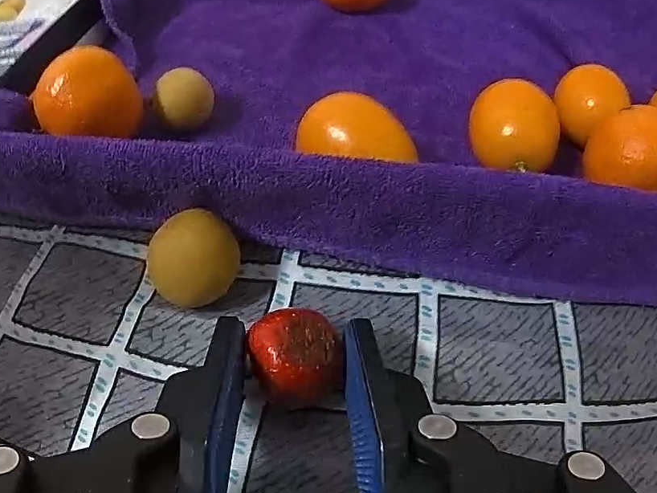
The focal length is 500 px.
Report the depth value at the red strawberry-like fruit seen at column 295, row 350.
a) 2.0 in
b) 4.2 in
b
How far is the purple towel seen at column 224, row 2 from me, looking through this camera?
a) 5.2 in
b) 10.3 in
b
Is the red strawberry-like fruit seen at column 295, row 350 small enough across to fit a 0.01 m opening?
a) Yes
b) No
b
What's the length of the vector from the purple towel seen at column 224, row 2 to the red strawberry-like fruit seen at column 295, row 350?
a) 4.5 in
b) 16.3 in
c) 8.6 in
c
